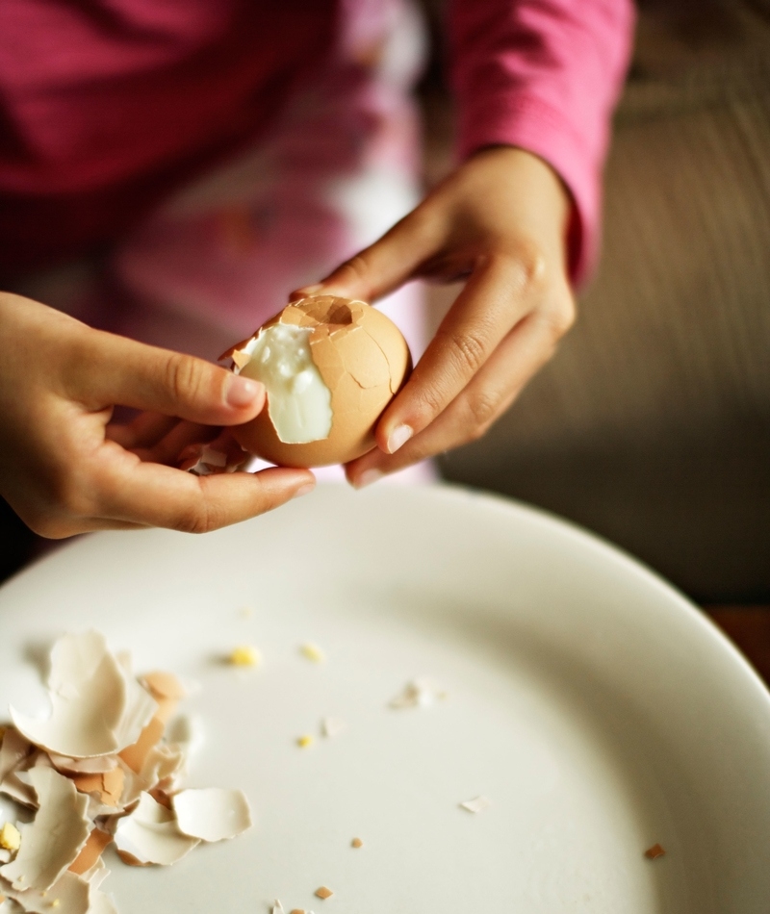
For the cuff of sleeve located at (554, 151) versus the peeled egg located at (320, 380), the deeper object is the cuff of sleeve.
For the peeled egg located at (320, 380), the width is 4.5cm.
